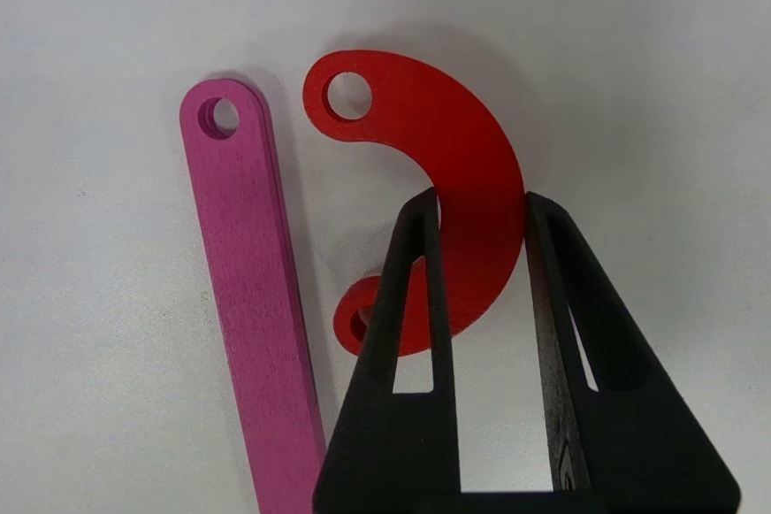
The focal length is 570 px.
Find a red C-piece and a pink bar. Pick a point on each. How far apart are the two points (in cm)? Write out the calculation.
Red C-piece: pixel (426, 119), depth ≈ 12.5 cm
Pink bar: pixel (233, 166), depth ≈ 12.8 cm
Difference across the image ≈ 4.4 cm
Depth difference = 12.8 - 12.5 = 0.3 cm
Straight-line distance = √(difference across the image² + depth difference²) = √(4.4² + 0.3²) = 4.4 cm
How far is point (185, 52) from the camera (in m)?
0.129
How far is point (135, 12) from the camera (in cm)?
12.8
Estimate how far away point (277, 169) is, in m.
0.132
